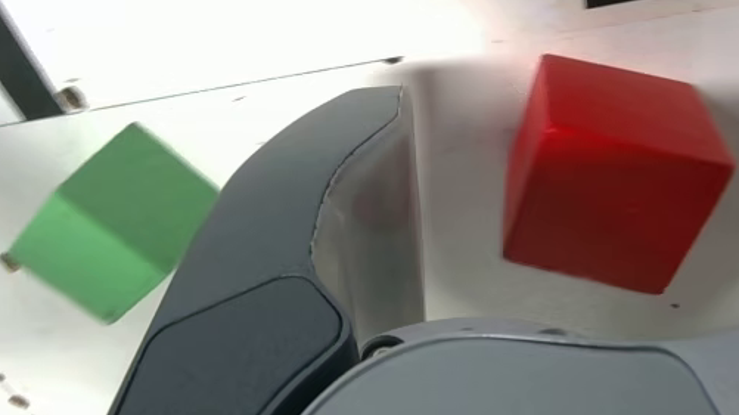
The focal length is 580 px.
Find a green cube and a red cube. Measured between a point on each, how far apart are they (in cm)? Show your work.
Green cube: at (115, 229), depth ≈ 16.5 cm
Red cube: at (620, 167), depth ≈ 12.0 cm
Gap across the image ≈ 13.0 cm
Depth gap = 16.5 - 12.0 = 4.5 cm
Total distance = sqrt(gap across the image^2 + depth gap^2) = sqrt(13.0^2 + 4.5^2) = 13.8 cm
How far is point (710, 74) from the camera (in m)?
0.148
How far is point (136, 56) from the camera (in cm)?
17.7
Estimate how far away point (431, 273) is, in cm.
20.3
